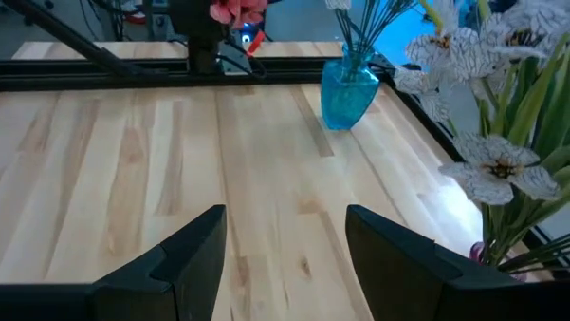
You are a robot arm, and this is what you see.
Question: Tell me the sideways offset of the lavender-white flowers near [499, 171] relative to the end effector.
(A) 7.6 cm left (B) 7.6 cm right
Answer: B

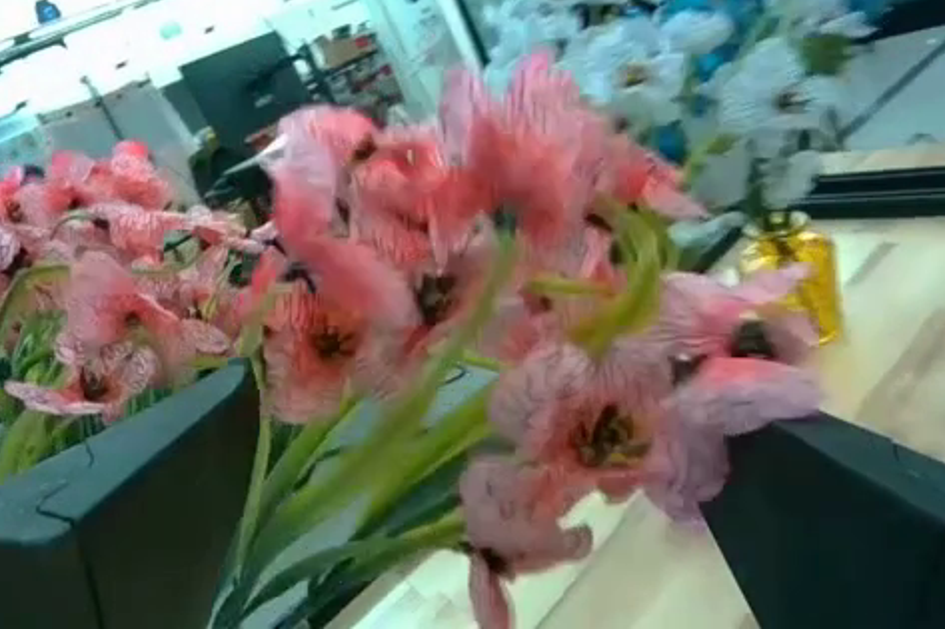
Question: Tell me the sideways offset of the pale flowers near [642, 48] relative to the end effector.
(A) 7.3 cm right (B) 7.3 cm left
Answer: A

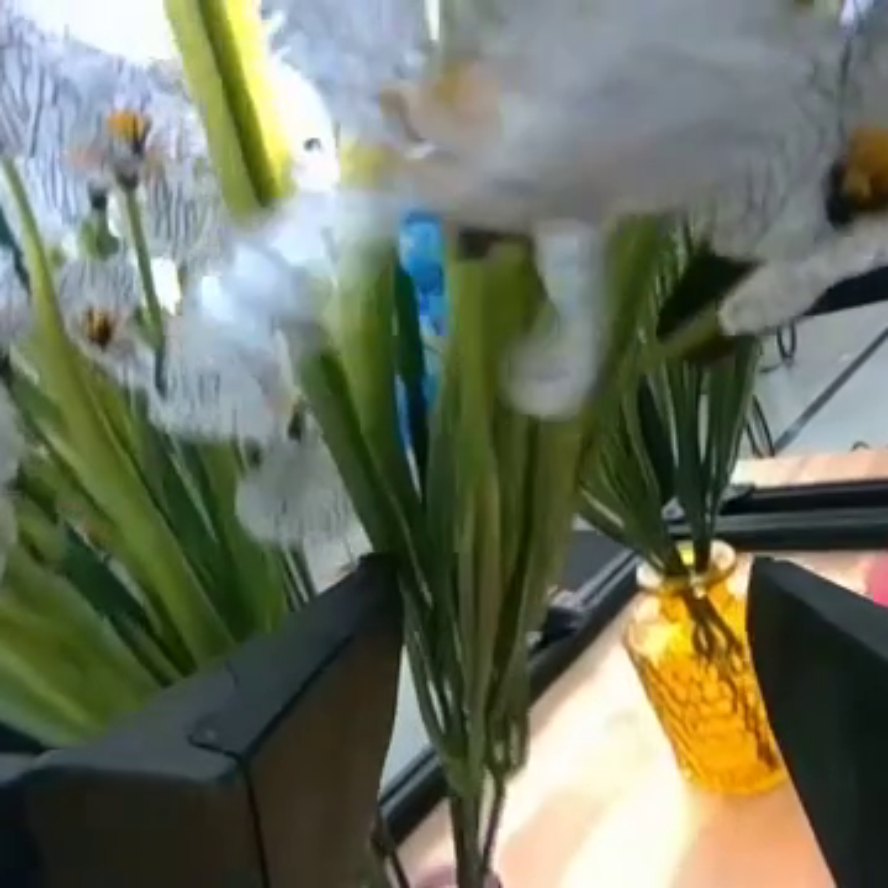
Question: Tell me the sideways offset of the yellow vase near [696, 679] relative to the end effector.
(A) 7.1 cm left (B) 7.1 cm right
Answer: B

